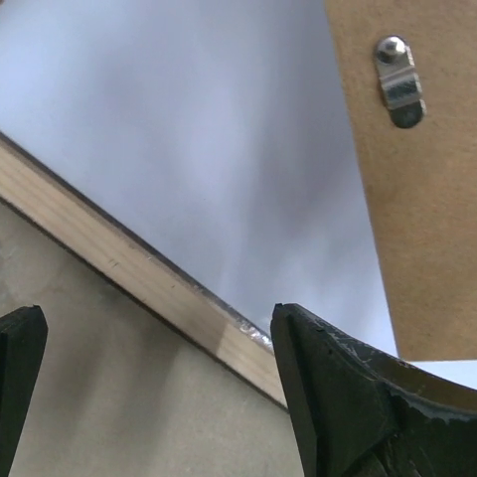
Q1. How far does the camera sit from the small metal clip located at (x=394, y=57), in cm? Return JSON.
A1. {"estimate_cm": 10.2}

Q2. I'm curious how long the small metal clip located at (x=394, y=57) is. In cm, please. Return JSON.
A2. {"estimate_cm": 2.3}

